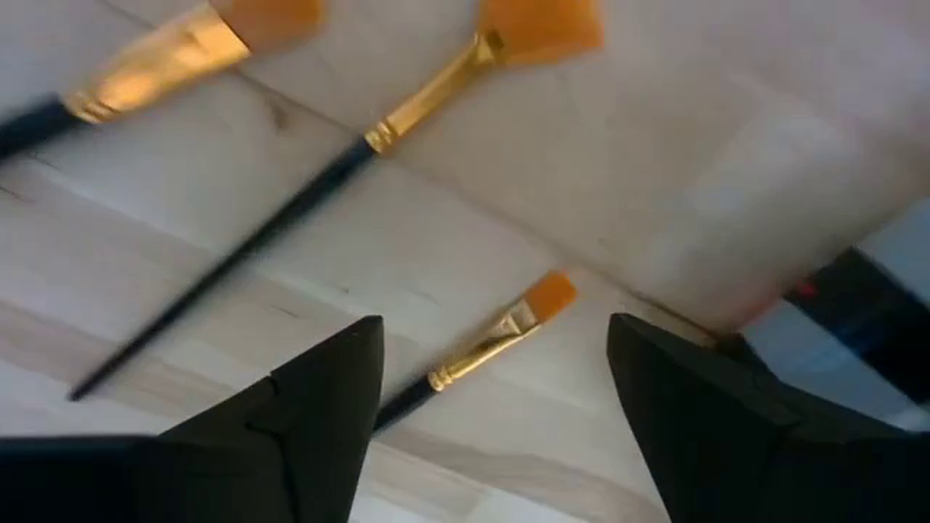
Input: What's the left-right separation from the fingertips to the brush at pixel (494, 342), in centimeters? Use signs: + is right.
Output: -0.2
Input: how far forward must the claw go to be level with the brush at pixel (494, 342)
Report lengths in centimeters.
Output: 1.2
